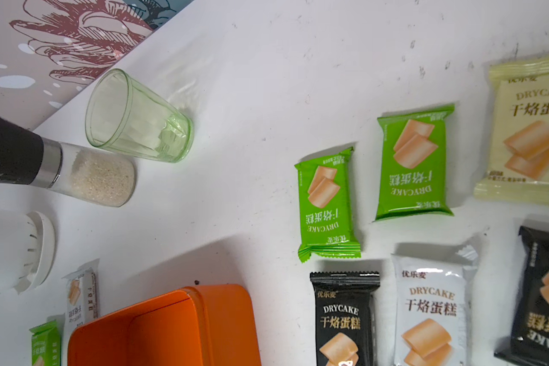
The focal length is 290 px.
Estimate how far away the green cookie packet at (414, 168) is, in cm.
19.6
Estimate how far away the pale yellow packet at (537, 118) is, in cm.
16.6
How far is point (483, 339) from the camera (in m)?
0.181
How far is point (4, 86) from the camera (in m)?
0.484
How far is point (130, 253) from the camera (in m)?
0.354
